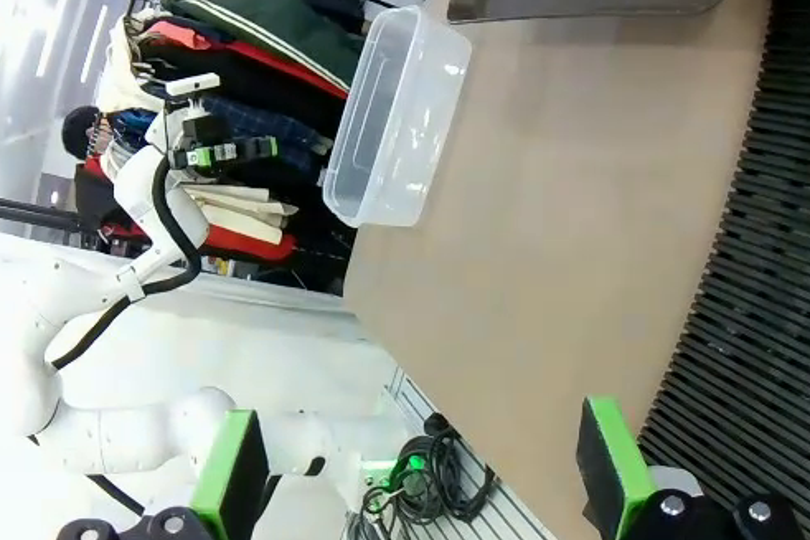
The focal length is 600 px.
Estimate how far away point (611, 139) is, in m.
0.552
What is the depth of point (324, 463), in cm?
96.9
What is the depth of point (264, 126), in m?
1.906
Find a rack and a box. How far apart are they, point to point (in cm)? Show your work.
Rack: at (807, 251), depth ≈ 32.9 cm
Box: at (395, 111), depth ≈ 78.5 cm
Offset across the image ≈ 33.5 cm
Depth offset = 78.5 − 32.9 = 45.6 cm
Total distance = √(offset across the image² + depth offset²) = √(33.5² + 45.6²) = 56.6 cm
